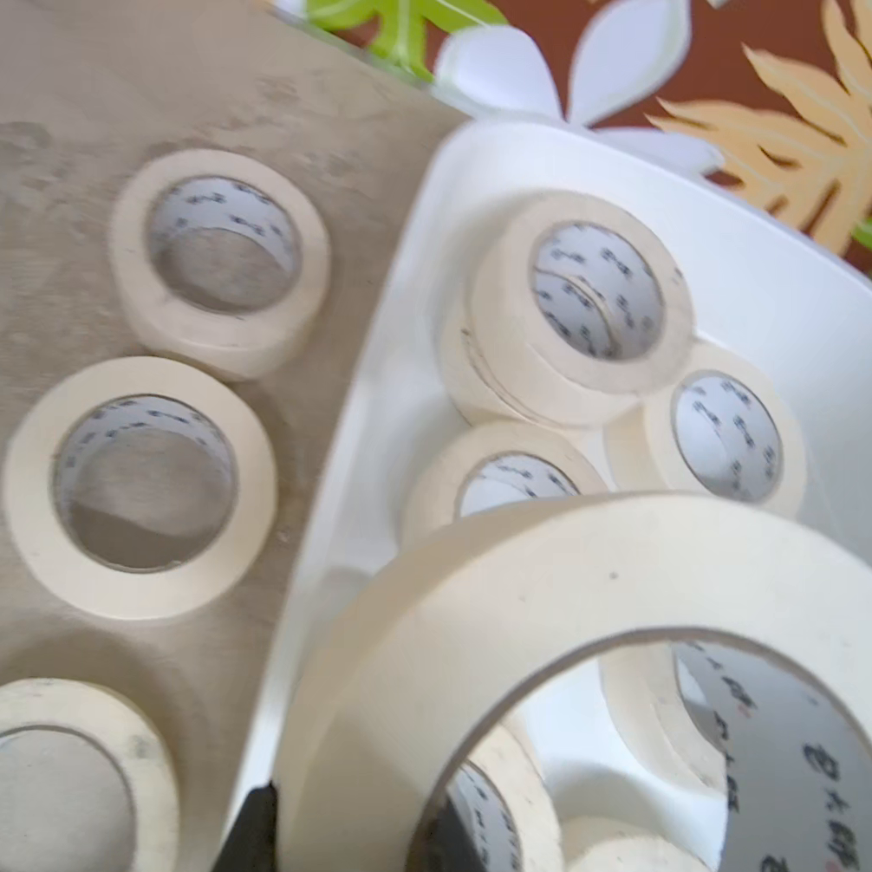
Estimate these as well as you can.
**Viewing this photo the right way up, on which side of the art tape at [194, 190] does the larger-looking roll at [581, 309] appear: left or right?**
Right.

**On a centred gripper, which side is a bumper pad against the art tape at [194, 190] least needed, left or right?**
Right.

